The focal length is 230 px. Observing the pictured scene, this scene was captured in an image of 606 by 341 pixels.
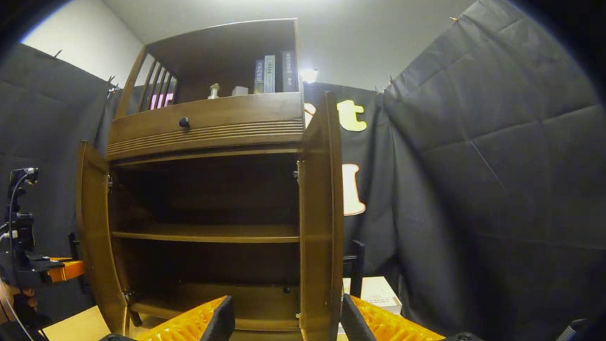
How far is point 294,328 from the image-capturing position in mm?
453

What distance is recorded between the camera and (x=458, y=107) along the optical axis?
71.5 centimetres

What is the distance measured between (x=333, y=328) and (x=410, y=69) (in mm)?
1354

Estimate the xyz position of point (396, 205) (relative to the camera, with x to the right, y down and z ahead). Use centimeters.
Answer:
(53.0, 20.5, 118.0)

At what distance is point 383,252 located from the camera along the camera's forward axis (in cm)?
116.5

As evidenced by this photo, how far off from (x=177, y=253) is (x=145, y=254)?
19.1 centimetres

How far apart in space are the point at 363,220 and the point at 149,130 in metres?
1.16

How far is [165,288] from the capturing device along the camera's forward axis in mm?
612

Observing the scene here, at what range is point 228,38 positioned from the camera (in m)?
0.69

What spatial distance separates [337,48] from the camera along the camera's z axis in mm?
1433

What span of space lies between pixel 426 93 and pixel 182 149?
1.07 meters

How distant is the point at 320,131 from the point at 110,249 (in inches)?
25.24

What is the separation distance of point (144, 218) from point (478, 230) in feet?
3.89

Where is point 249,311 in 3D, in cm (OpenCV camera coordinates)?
(-15.5, 46.7, 52.7)

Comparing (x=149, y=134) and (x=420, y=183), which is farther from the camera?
(x=420, y=183)

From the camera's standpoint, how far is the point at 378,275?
112.7cm

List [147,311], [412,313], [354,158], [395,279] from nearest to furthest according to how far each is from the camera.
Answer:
[147,311] → [412,313] → [395,279] → [354,158]

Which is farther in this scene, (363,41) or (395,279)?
(363,41)

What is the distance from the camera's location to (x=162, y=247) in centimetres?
71.4

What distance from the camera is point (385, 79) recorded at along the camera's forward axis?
5.126ft

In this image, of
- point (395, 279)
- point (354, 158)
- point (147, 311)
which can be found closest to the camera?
point (147, 311)

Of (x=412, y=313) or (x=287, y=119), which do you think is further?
(x=412, y=313)

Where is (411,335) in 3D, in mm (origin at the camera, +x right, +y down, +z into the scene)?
(56, 87, 71)
